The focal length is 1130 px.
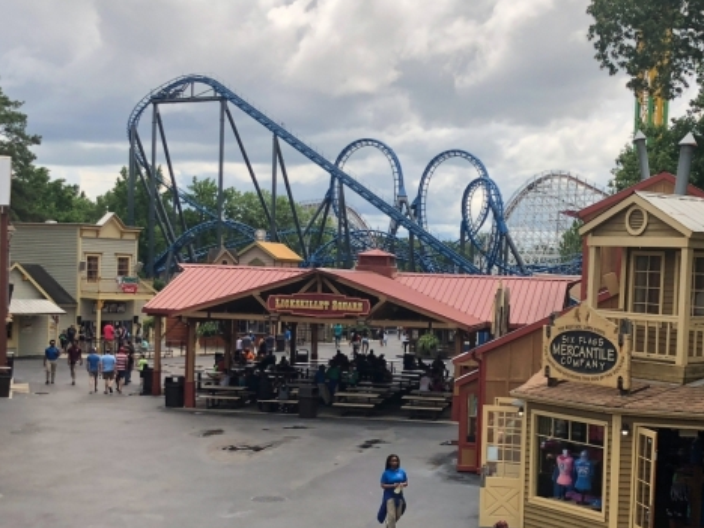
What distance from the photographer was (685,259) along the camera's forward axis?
58.5 feet

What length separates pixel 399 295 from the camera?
35.9m

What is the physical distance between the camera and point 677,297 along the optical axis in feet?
59.5

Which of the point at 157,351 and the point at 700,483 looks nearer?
the point at 700,483

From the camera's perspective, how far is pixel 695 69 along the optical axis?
4081 centimetres

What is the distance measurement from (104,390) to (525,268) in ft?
140

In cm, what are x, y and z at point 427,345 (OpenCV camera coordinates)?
(410, 438, 6022)

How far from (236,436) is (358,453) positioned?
432cm

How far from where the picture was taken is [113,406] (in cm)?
3710

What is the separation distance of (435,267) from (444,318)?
4446 cm

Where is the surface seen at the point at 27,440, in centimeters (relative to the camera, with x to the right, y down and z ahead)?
(-829, 456, 2965)

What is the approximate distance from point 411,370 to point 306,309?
8840mm

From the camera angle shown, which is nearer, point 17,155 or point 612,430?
point 612,430

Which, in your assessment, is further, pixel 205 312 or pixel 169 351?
pixel 169 351

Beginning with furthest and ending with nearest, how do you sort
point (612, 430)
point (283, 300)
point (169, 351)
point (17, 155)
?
point (17, 155), point (169, 351), point (283, 300), point (612, 430)

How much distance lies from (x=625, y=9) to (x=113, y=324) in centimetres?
3476

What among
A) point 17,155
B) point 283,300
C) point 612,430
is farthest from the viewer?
point 17,155

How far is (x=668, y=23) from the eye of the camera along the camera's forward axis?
40049mm

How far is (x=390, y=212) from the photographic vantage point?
69568mm

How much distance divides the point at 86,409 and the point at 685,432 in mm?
22306

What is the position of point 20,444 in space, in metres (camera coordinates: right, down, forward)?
(-8.26, 4.55, 28.86)

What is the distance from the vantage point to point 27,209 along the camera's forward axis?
7325 cm

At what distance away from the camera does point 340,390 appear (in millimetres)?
37400
